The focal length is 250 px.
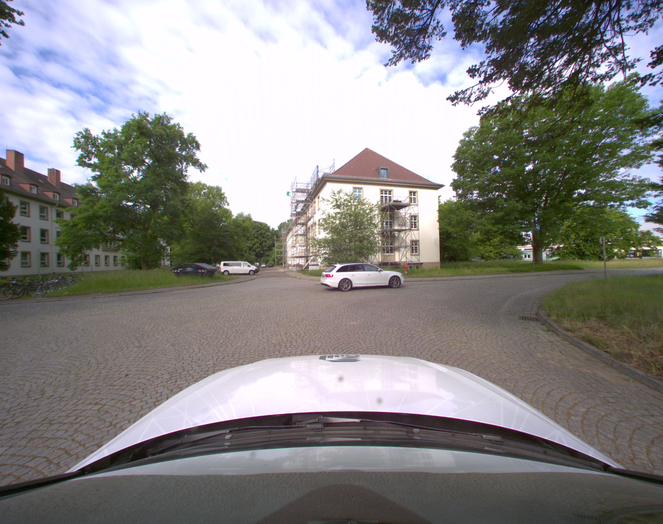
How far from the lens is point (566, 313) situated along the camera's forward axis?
6.09m

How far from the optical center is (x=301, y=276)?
1048 inches

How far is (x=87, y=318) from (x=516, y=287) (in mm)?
17673

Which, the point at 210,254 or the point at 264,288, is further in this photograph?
the point at 210,254

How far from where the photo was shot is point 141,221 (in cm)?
3222

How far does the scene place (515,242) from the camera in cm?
2899

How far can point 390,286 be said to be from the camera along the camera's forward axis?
1323cm

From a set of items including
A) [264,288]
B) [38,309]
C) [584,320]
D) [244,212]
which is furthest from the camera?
[244,212]

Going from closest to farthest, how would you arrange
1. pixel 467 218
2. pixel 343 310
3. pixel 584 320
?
1. pixel 584 320
2. pixel 343 310
3. pixel 467 218

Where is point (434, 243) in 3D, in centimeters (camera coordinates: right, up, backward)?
(1422, 245, -3598)

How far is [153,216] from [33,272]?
855 inches

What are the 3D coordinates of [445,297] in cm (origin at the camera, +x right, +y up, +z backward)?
(436, -145, -993)

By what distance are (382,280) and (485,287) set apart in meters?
5.36

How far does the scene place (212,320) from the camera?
6584mm

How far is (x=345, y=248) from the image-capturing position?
26.5 m

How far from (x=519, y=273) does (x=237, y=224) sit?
5798 centimetres

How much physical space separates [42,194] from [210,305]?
53.3 m

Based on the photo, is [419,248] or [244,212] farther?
[244,212]

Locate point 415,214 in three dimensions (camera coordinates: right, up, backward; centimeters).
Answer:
(1120, 637, -3512)

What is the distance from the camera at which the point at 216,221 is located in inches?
1938

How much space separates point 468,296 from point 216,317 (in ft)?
30.5

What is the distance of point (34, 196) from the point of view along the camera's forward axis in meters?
36.7
